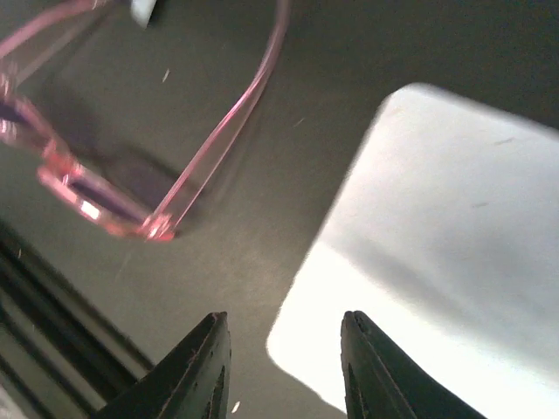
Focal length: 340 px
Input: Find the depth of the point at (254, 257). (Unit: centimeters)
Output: 16
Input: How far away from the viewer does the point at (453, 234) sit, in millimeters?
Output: 128
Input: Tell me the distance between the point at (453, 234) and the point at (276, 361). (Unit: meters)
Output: 0.09
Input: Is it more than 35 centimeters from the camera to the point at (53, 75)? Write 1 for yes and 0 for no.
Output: 0
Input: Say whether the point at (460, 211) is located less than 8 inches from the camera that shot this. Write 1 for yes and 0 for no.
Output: 1
